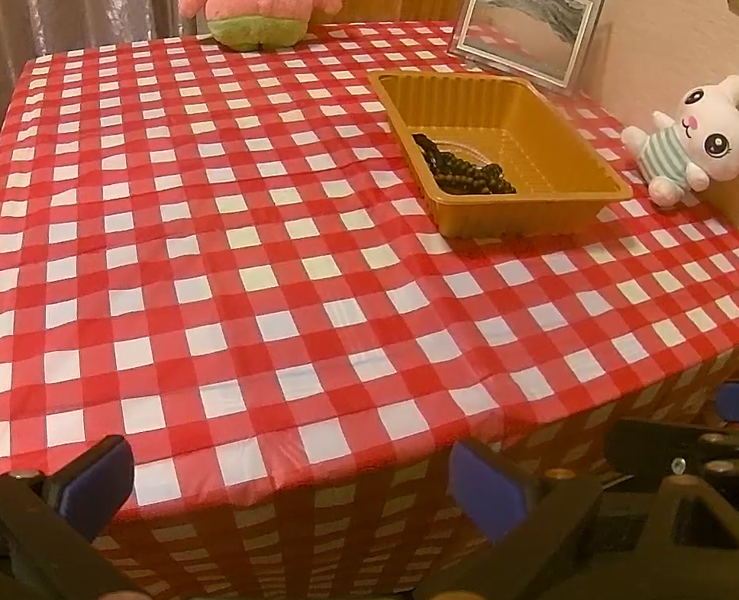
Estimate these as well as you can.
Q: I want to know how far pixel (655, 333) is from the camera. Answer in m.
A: ~0.455 m
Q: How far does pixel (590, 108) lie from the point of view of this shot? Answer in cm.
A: ~78.6 cm
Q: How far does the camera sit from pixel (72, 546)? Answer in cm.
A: ~6.6 cm
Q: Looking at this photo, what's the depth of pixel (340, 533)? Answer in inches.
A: ~16.5 in
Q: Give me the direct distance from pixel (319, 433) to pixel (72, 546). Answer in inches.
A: ~11.4 in
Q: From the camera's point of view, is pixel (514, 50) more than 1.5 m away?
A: no
